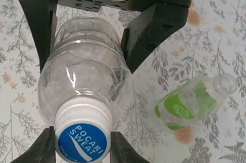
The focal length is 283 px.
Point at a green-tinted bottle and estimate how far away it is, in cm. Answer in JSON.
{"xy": [188, 102], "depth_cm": 40.5}
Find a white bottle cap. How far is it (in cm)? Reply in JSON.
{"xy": [82, 136], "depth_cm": 13.9}
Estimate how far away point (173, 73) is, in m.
0.545
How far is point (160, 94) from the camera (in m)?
0.522
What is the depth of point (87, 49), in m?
0.183
